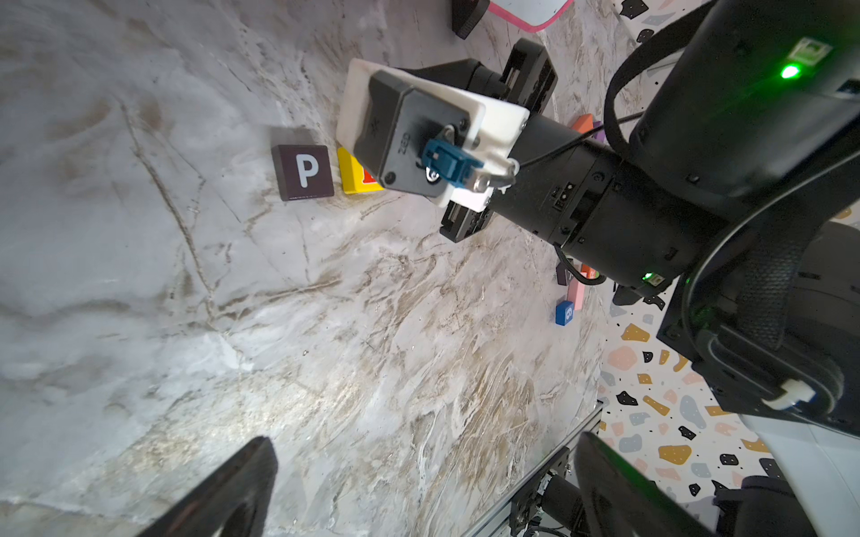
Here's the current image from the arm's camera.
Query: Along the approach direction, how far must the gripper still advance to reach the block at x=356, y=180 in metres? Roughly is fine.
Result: roughly 0.15 m
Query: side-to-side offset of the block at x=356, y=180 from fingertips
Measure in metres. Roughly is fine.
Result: left by 0.05 m
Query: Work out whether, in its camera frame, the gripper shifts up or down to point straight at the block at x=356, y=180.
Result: up
